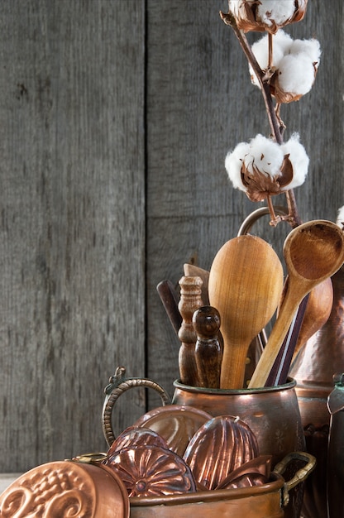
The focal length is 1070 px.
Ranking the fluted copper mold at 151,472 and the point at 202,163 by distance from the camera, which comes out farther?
The point at 202,163.

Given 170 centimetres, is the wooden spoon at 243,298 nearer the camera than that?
Yes.

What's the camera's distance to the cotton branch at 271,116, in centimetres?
About 118 centimetres.

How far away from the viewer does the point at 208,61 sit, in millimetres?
About 1504 millimetres.

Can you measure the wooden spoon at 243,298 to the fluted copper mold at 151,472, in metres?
About 0.24 metres.

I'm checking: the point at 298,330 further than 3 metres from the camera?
No.

